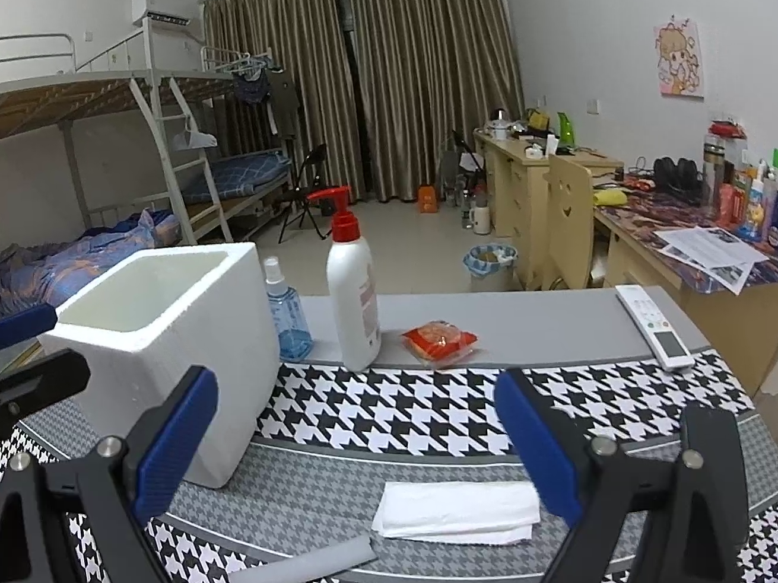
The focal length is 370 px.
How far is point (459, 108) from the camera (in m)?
3.327
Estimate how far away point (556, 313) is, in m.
0.434
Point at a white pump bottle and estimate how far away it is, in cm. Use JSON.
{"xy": [353, 292], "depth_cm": 35.7}
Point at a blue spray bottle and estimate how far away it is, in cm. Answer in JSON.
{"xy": [286, 310], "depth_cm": 40.6}
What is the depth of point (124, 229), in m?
1.851
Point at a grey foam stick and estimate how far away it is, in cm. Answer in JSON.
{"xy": [304, 565], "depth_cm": 18.9}
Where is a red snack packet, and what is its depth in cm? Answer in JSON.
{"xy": [439, 340], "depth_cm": 38.8}
